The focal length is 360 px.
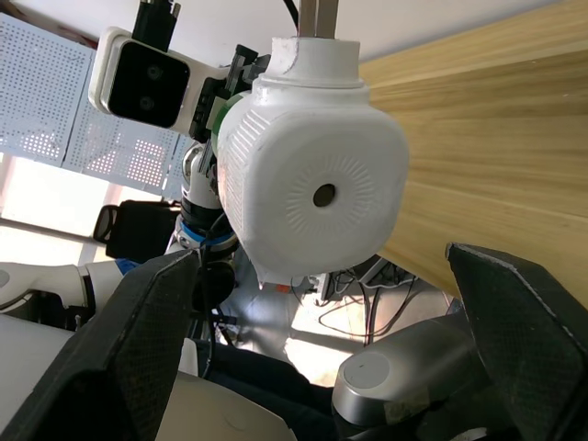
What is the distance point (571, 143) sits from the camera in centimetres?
29.7

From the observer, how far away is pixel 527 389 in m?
0.070

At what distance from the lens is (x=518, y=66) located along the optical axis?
0.365 metres

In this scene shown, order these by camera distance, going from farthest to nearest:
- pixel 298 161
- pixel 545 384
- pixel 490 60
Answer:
1. pixel 490 60
2. pixel 298 161
3. pixel 545 384

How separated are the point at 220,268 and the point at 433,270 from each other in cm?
23.3

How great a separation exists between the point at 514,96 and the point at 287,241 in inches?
14.48

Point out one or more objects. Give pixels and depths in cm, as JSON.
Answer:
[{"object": "round vent disc", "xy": [323, 195], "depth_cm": 9.9}]

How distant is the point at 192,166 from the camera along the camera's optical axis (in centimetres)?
31.9

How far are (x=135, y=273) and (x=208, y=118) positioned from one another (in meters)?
0.142

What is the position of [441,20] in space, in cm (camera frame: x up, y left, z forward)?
(24.8, -18.5, 44.2)

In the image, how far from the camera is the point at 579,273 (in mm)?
265

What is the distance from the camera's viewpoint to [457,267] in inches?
3.89

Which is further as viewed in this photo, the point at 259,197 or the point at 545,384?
the point at 259,197

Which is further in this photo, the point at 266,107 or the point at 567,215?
the point at 567,215

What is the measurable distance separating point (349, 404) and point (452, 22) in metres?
0.473

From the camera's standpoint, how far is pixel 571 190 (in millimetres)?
288

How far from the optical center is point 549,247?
0.946ft

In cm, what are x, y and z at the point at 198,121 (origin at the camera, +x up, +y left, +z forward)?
(5.5, 5.3, 20.2)
